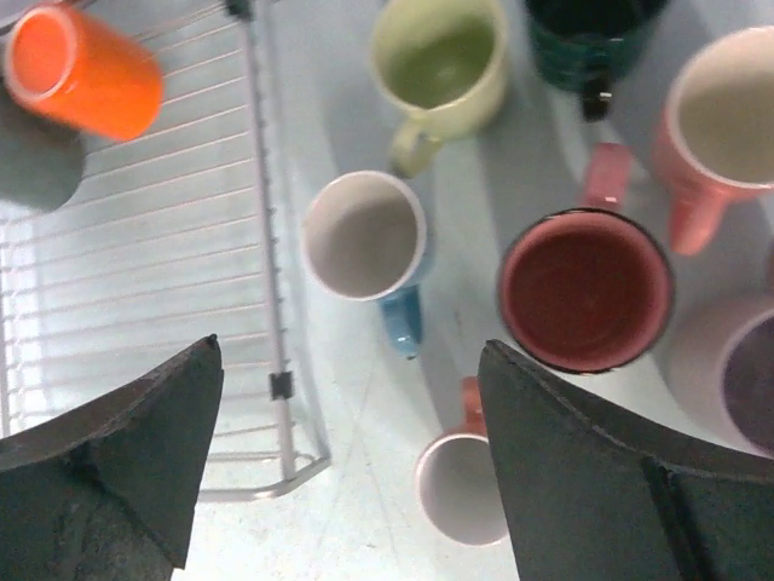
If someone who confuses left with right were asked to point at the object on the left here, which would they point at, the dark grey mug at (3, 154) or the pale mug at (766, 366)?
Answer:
The pale mug
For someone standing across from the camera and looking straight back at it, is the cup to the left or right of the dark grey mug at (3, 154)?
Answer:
Left
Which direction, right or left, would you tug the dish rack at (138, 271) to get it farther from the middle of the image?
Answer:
Left
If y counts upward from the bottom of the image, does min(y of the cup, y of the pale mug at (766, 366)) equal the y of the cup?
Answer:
No
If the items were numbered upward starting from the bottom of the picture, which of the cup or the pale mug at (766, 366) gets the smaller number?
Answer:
The pale mug
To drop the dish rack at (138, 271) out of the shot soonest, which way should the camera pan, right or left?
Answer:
Right
